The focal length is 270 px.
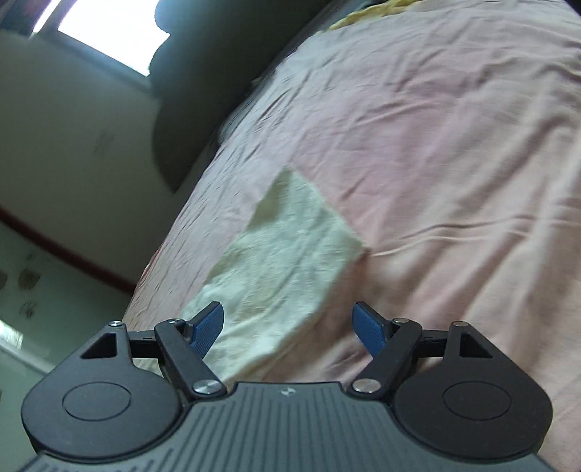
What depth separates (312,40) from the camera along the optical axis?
58.3 cm

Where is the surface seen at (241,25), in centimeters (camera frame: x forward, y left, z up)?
(105.2, 25.0, 112.7)

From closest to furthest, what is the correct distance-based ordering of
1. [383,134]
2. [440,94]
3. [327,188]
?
[440,94] → [383,134] → [327,188]

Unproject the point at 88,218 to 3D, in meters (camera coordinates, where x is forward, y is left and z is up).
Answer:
(1.316, 1.224, 0.158)

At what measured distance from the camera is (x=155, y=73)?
3.467 ft

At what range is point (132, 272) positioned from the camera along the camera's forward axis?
157.6cm

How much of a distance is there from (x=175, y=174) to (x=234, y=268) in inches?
49.99

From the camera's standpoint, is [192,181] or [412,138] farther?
[192,181]

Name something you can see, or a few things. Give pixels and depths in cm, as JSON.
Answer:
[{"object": "dark grey headboard", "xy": [203, 73], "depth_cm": 113.4}, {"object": "yellow cloth", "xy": [363, 16], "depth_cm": 41.8}, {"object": "pants", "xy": [290, 261], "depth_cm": 23.5}, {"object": "pink bedsheet", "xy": [453, 163], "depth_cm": 14.7}]

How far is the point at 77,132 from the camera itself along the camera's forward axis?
107.5cm

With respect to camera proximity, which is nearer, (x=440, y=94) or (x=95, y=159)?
(x=440, y=94)

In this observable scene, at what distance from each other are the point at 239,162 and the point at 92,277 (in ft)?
5.054

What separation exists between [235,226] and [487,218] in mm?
322

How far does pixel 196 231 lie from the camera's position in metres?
0.532

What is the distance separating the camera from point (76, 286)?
49.72 inches

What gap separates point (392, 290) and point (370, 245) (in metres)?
0.040

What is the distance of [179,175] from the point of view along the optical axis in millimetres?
1377

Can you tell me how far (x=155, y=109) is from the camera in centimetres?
118.3
